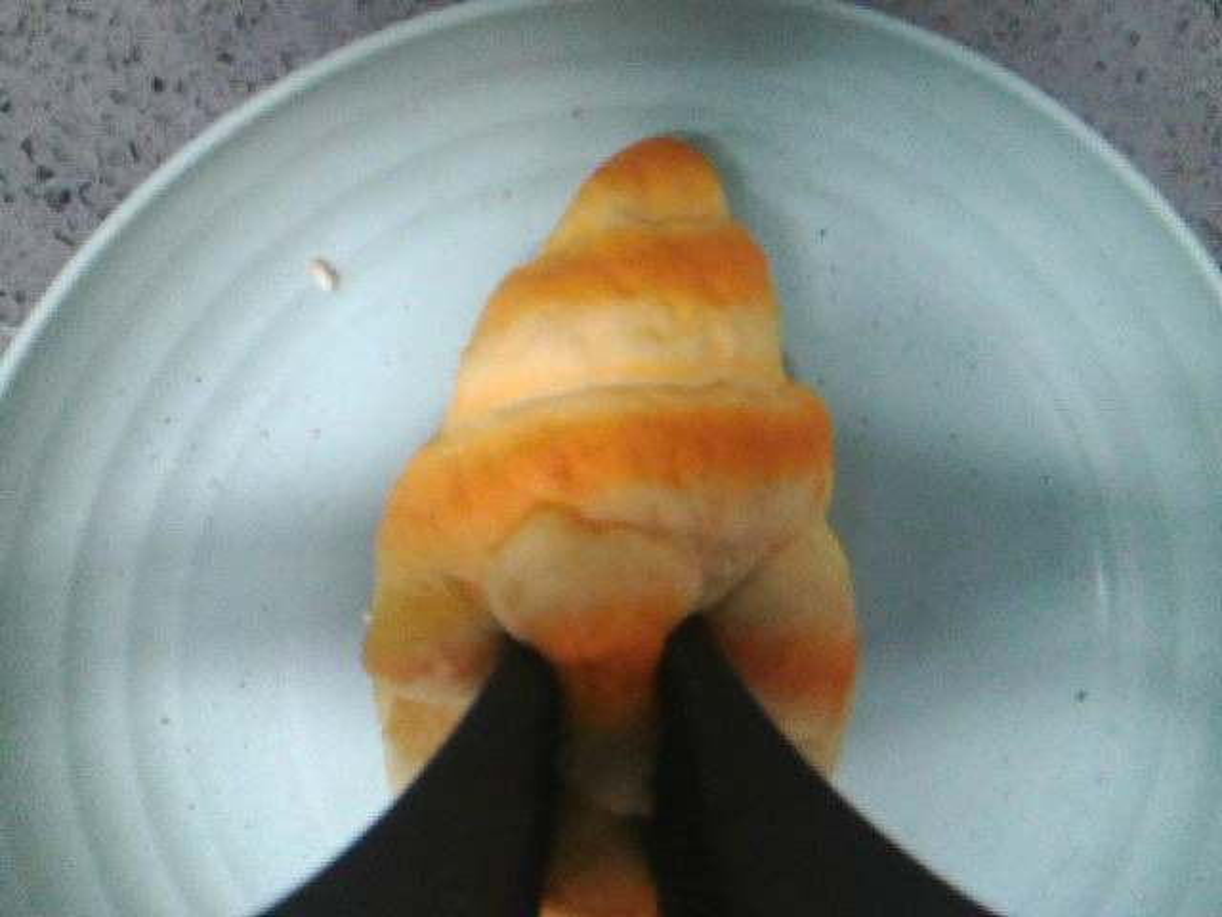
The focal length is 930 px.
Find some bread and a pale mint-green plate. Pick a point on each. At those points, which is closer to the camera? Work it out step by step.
Bread: at (621, 478), depth ≈ 10.7 cm
Pale mint-green plate: at (1003, 314), depth ≈ 16.0 cm
Compare the depths: 10.7 < 16.0
Closer: bread
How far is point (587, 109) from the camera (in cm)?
14.8
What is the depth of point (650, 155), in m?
0.132
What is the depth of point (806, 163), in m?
0.154
